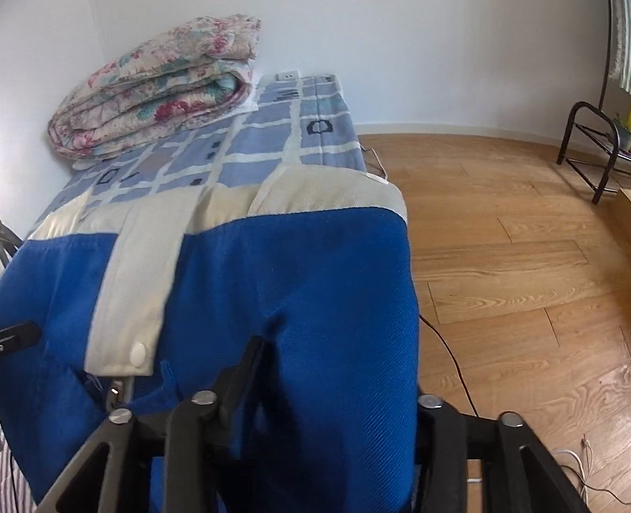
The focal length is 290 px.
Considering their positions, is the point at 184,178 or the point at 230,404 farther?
the point at 184,178

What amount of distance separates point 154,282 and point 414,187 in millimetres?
900

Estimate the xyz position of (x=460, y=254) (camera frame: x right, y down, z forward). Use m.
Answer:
(0.384, -0.008, 0.690)

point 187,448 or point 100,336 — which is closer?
point 187,448

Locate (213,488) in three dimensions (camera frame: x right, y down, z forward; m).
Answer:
(-0.022, 0.050, 0.044)

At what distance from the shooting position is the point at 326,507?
59mm

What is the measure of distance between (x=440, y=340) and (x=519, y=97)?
1.290m

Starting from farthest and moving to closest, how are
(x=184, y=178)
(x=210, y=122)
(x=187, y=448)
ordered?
1. (x=210, y=122)
2. (x=184, y=178)
3. (x=187, y=448)

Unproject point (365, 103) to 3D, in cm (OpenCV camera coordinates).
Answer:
(21.8, -67.1, 111.8)

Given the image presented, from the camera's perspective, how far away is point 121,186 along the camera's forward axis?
53.7 cm

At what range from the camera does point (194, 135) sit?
656mm

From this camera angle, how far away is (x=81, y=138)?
0.640m

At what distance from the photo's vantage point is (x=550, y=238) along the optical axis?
681 millimetres

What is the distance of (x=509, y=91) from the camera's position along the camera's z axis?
0.971 metres

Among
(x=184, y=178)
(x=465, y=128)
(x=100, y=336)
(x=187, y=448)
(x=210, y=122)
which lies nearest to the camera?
(x=187, y=448)

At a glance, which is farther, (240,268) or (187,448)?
(240,268)

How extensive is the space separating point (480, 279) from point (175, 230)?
2.237ft

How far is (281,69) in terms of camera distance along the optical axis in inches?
39.54

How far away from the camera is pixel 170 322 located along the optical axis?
13.6 cm

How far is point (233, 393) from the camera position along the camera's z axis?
0.240ft

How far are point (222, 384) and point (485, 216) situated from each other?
0.912m

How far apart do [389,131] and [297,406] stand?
130.5 centimetres

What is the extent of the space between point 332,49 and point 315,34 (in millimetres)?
97
